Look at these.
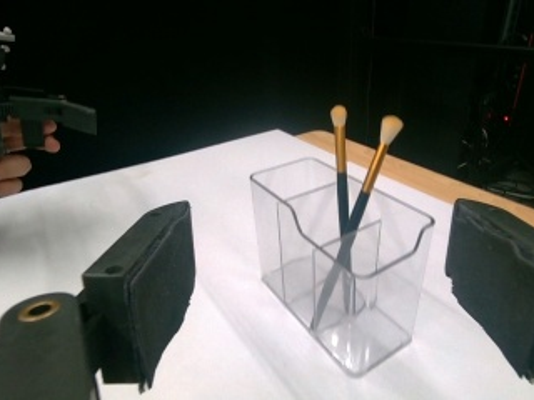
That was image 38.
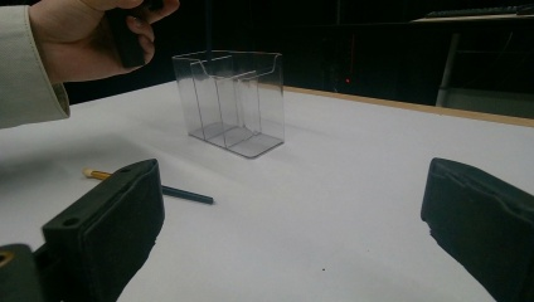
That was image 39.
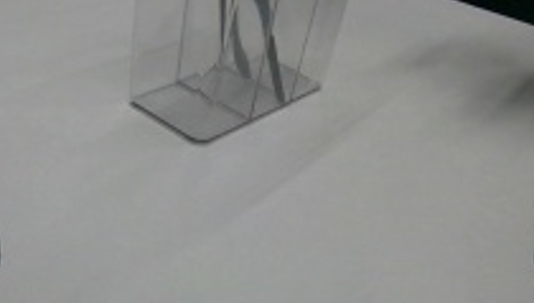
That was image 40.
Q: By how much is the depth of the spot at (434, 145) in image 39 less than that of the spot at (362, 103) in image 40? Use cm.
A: 7.9
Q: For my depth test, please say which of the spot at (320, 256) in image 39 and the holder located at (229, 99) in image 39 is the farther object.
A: holder located at (229, 99) in image 39
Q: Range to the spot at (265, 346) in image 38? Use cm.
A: 26.4
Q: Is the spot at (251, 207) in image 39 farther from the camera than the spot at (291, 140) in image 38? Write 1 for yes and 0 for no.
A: 0
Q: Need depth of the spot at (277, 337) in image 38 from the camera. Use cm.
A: 27.0
